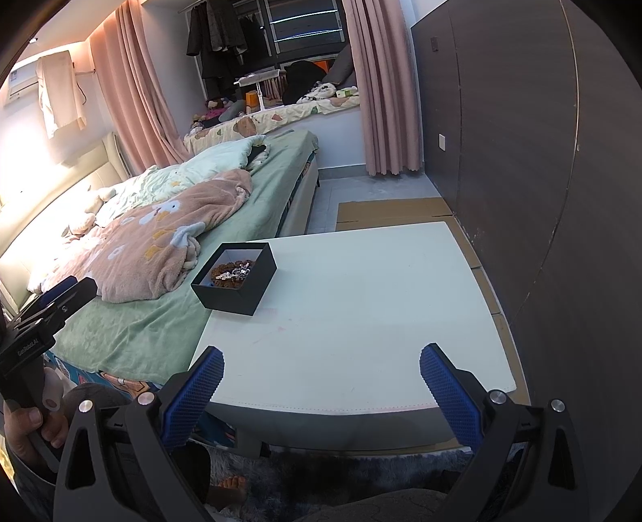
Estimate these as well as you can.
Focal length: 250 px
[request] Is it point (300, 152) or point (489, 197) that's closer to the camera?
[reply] Looking at point (300, 152) and point (489, 197), what sits nearer the lens is point (489, 197).
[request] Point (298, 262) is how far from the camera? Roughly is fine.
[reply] The distance from the camera to point (298, 262) comes out to 47 centimetres.
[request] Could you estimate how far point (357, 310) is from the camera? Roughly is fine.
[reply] The image puts point (357, 310) at a depth of 36 centimetres.
